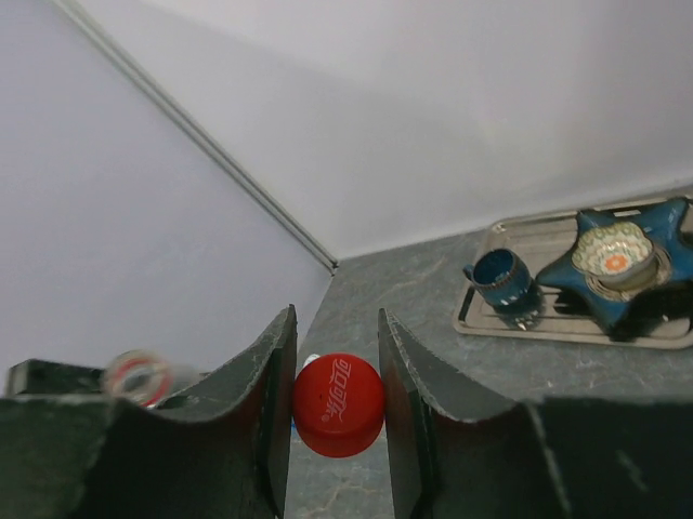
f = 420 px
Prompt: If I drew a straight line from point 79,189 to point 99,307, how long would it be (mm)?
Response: Roughly 226 mm

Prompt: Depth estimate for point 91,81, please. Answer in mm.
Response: Roughly 836 mm

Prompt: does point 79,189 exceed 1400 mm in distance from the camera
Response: No

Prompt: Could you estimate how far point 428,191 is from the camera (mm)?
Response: Roughly 873 mm

